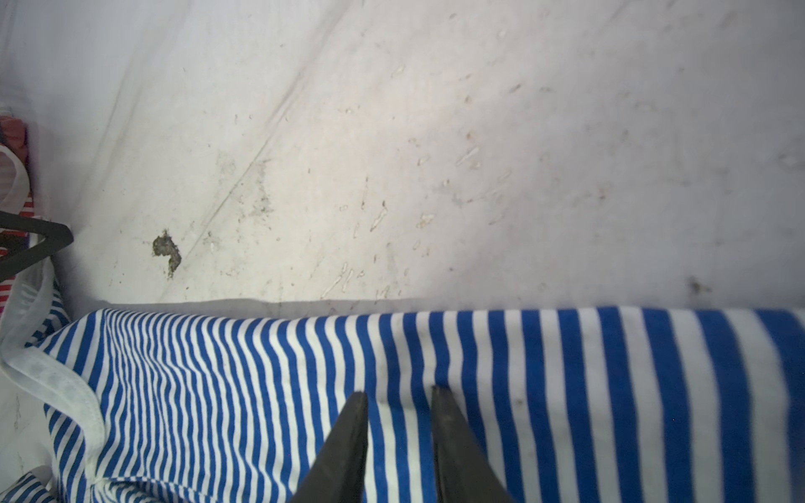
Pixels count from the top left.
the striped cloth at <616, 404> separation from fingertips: 6.3 cm
